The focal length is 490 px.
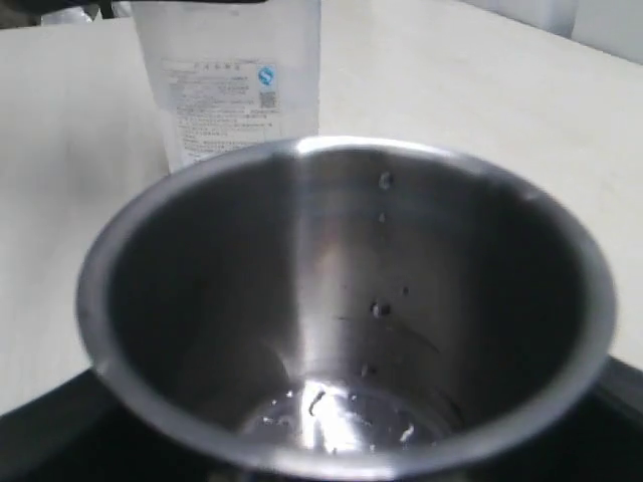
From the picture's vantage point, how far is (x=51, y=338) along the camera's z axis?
16.3cm

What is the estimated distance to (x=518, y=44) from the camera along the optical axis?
42.1 cm

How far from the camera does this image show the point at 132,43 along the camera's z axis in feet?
1.399

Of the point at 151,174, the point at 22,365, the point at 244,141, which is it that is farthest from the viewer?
the point at 151,174

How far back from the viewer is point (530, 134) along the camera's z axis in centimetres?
28.6

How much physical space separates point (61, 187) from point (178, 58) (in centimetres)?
10.9

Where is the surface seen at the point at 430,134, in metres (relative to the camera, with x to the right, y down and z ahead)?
(0.064, -0.050, 0.286)

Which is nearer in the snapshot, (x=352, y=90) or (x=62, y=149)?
(x=62, y=149)

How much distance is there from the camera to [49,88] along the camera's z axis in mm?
340

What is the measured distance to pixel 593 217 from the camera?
0.723 ft

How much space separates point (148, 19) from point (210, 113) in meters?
0.037

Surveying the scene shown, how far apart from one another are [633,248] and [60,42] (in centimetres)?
44.3

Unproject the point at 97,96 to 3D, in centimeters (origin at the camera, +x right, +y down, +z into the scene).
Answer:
(-14.7, -8.2, 32.9)

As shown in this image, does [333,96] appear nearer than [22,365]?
No

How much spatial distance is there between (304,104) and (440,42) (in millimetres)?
279

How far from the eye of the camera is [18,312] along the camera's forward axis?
17.3cm

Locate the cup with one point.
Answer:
(342,301)

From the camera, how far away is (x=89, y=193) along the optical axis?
23.5 centimetres
